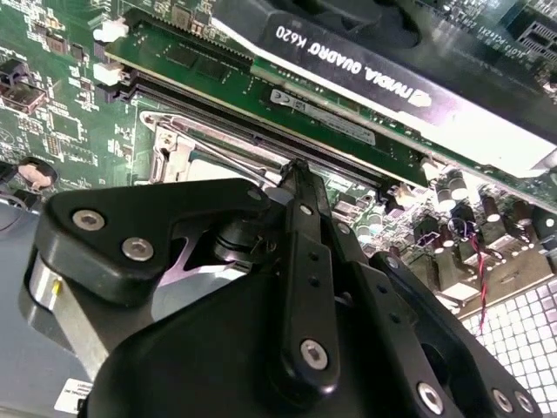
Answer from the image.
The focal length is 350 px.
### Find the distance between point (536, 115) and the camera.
8.3 centimeters

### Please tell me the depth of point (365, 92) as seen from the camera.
7.6 centimeters

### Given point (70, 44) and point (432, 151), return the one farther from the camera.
point (70, 44)

